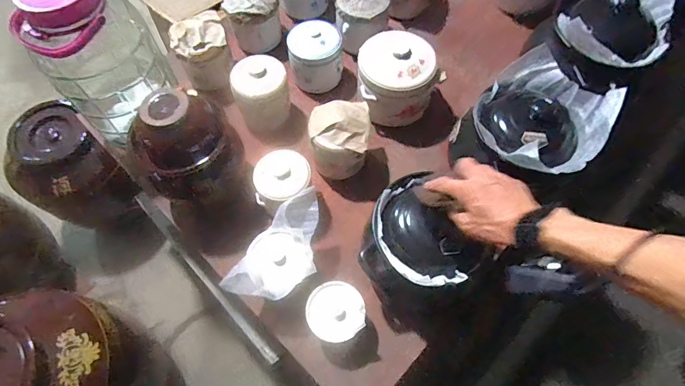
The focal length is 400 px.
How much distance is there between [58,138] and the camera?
1.017 m

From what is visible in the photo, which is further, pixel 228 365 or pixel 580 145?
pixel 228 365

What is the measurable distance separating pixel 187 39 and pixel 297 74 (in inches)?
9.20

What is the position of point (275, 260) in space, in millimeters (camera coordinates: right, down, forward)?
(-113, 114, 667)

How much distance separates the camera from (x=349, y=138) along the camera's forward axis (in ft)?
2.369

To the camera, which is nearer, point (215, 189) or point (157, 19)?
point (215, 189)

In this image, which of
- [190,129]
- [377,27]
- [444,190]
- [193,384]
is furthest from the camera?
[193,384]

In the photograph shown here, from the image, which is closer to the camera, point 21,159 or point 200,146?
point 200,146

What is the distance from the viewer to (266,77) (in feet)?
2.564

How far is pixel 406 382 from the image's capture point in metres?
1.108

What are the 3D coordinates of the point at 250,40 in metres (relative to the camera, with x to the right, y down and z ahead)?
(-0.220, -0.364, 0.946)

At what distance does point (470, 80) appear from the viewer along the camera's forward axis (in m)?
0.958

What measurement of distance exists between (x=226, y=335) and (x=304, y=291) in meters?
0.559

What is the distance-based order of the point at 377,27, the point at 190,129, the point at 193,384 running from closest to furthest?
the point at 190,129 → the point at 377,27 → the point at 193,384

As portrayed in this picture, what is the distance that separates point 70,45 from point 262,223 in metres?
0.417

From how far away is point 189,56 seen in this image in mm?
812

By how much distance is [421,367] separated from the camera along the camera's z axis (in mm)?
1109

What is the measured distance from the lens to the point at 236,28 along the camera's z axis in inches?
36.47

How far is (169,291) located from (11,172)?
521mm

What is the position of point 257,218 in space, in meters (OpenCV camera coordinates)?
(-0.163, 0.050, 0.762)

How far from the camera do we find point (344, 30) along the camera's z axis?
2.960ft

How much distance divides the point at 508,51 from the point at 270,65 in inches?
23.13

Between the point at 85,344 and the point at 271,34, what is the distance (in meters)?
0.770
